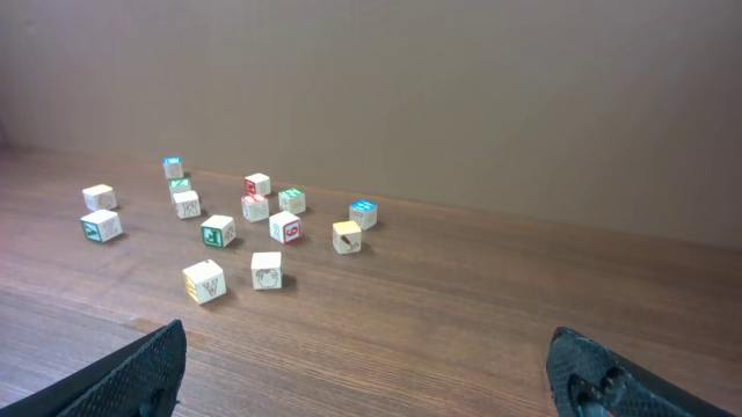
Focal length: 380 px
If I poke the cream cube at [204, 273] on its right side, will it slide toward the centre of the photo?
No
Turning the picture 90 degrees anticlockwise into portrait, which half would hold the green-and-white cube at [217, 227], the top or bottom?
Bottom
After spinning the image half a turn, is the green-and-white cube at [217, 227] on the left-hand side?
No
